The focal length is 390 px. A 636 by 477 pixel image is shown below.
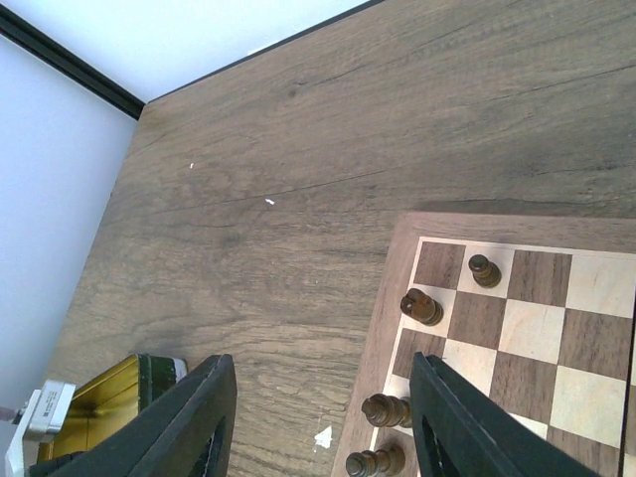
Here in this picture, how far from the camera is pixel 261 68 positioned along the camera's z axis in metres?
0.530

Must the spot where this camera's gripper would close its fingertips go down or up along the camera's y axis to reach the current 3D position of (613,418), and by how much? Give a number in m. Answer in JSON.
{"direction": "down", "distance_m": 0.051}

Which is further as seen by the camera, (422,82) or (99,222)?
(99,222)

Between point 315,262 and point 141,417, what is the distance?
0.960 ft

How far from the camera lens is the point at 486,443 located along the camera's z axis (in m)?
0.055

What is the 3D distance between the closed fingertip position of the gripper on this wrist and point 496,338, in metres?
0.166

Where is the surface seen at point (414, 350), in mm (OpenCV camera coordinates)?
(63, 72, 248)

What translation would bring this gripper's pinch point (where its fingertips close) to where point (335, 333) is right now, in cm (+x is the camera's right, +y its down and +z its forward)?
(1.4, 4.3, 22.0)

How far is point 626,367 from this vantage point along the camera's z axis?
186 mm

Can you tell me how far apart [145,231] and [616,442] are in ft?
1.778

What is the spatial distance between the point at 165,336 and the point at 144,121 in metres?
0.432

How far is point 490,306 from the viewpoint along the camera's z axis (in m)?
0.231

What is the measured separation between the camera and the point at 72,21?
59.1 cm

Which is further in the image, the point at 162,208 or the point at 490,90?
the point at 162,208

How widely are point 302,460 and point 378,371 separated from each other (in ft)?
0.331

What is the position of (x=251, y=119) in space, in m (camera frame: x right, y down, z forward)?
(-0.082, -0.152, 0.496)

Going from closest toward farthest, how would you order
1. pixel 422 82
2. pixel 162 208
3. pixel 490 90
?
pixel 490 90 < pixel 422 82 < pixel 162 208

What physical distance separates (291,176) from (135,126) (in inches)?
20.17

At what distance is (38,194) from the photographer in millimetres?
630

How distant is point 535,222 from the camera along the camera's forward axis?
234 mm

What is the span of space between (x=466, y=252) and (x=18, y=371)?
687 millimetres

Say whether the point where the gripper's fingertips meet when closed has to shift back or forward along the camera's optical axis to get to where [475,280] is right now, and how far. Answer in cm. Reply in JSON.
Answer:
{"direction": "forward", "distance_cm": 14.0}

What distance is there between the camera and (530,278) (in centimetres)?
22.4

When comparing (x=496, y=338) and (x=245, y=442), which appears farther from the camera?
(x=245, y=442)

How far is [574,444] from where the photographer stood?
0.187 metres

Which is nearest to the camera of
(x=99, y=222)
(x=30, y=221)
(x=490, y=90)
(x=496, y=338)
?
(x=496, y=338)

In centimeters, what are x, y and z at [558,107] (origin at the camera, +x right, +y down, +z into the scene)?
(17.5, -9.4, 27.6)
